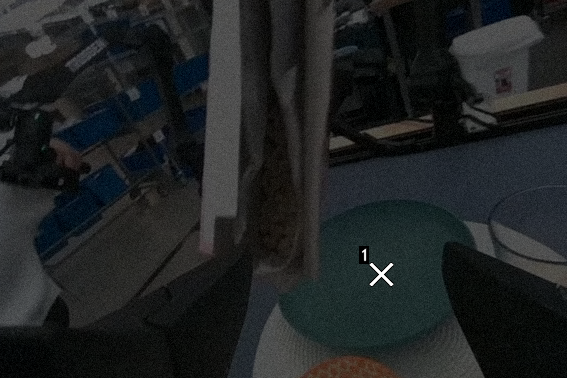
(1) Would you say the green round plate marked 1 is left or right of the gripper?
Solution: right
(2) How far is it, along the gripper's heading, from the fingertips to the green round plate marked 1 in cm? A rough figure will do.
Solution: 29 centimeters
